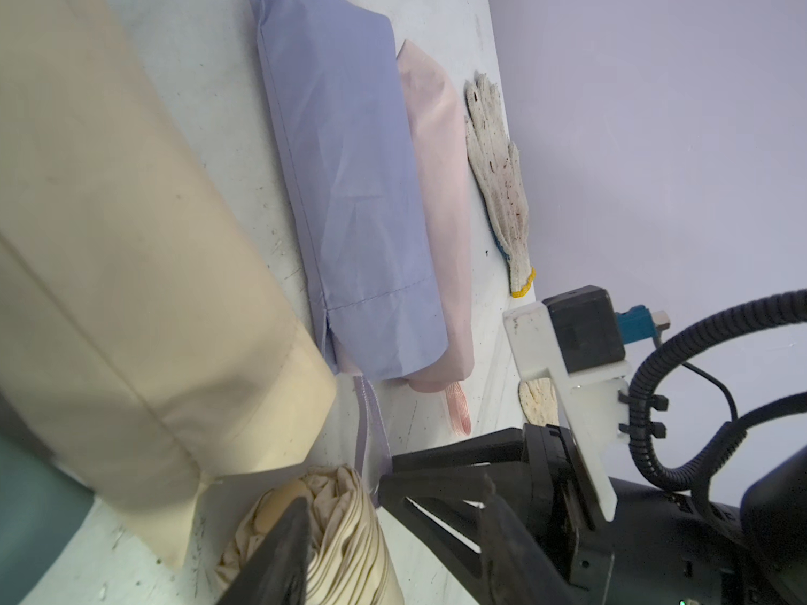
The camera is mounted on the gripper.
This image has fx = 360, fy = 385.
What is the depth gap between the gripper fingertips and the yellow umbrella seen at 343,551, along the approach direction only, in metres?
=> 0.02 metres
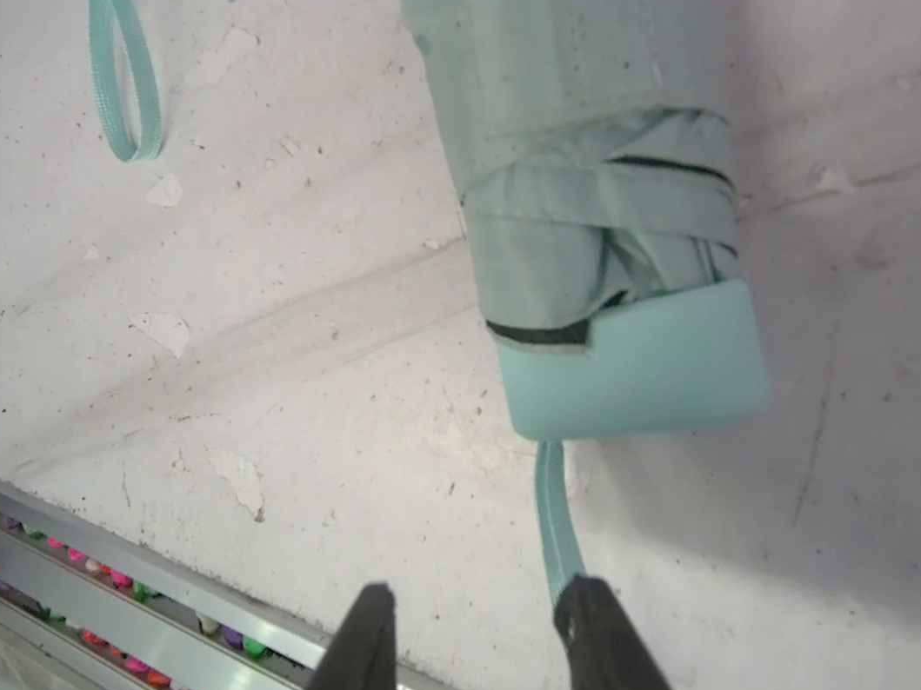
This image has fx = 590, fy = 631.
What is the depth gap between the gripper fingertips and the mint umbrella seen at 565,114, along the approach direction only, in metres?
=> 0.05 metres
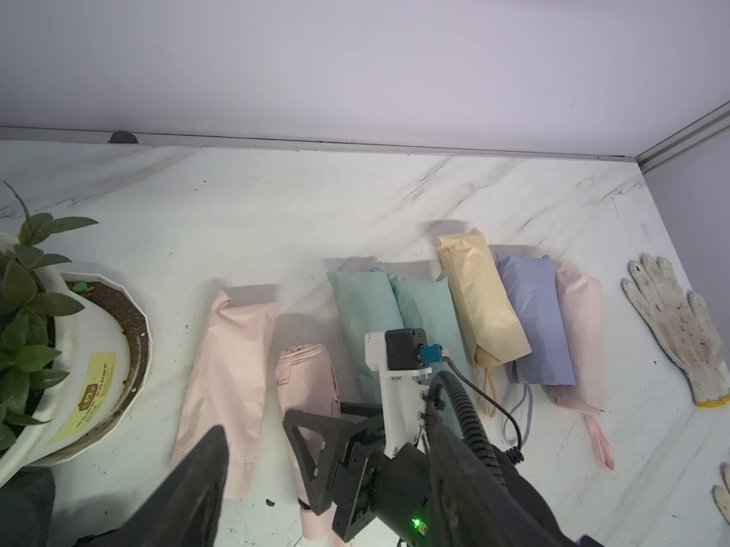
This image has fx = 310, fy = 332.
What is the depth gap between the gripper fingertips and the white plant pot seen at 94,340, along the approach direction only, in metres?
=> 0.13 metres
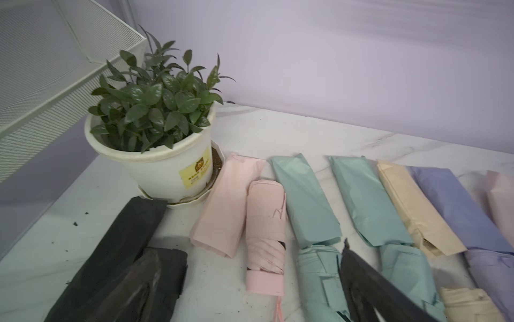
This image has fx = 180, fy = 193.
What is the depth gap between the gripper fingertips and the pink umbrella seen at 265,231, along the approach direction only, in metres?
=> 0.13 metres
